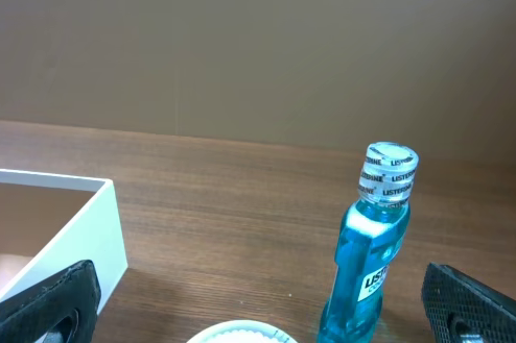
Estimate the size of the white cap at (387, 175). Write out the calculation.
True size ~ 3.8 cm
Edges: (380, 203), (395, 144)
Apparent size = sqrt((395 - 380)**2 + (203 - 144)**2) = 61 px
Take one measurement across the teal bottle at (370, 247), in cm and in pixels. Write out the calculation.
True size ~ 4.0 cm
Edges: (338, 237), (396, 255)
Apparent size = sqrt((396 - 338)**2 + (255 - 237)**2) = 61 px
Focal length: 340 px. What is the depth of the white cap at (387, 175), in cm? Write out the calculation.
Depth = focal length * true size / apparent size = 340 * 3.8 / 61 = 21.2 cm
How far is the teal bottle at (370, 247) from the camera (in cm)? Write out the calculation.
Depth = focal length * true size / apparent size = 340 * 4.0 / 61 = 22.3 cm
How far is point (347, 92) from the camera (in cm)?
57.6
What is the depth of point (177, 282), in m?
0.327
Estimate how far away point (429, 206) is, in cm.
47.0
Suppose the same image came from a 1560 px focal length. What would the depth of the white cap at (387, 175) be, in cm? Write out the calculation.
Depth = focal length * true size / apparent size = 1560 * 3.8 / 61 = 97.2 cm
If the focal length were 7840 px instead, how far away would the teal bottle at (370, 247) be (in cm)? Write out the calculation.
Depth = focal length * true size / apparent size = 7840 * 4.0 / 61 = 514.1 cm
